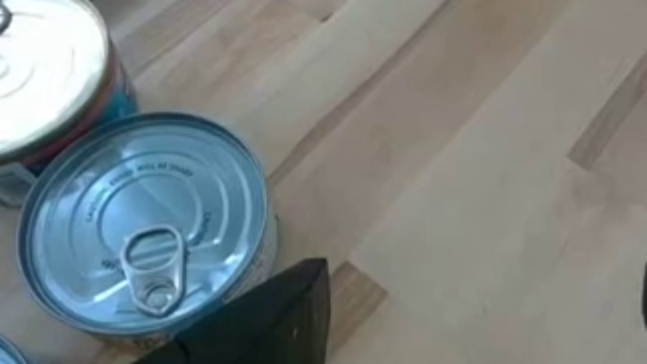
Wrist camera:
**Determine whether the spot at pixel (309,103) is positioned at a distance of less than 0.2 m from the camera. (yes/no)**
no

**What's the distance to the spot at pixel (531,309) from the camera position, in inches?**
approx. 9.5 in

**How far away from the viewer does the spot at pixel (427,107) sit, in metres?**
approx. 0.289 m

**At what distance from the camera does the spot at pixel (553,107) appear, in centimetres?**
approx. 28.3 cm

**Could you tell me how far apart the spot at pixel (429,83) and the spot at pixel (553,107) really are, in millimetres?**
approx. 58 mm

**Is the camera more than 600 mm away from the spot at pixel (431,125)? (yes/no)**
no

